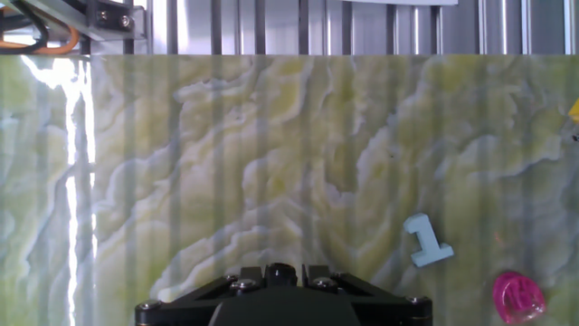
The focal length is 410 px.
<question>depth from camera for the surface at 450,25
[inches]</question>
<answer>14.7 in.</answer>
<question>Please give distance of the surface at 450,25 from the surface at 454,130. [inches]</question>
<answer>3.8 in.</answer>
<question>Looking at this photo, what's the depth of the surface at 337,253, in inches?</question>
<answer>14.6 in.</answer>
